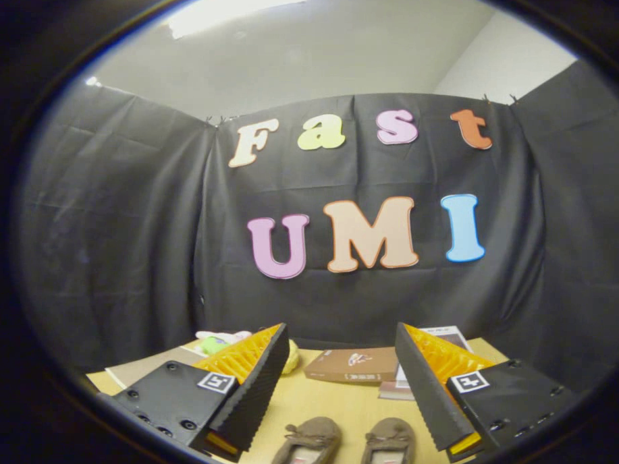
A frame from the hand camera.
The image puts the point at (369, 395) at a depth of 38cm.
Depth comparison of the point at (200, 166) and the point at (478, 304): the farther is the point at (200, 166).
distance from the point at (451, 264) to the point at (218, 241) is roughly 111cm
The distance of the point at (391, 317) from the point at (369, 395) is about 45cm.
